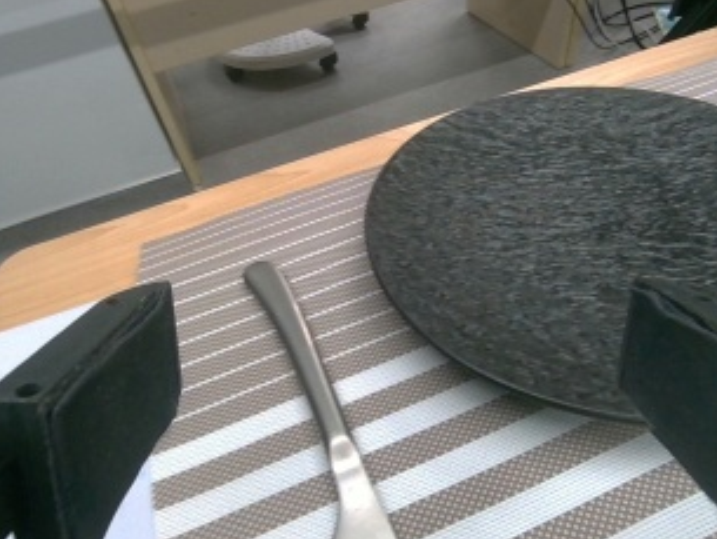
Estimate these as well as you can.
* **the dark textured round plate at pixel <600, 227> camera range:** 240 millimeters
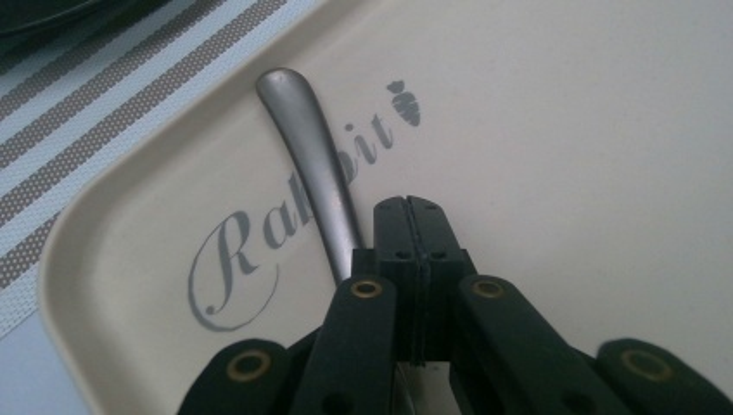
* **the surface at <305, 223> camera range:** 117 millimeters
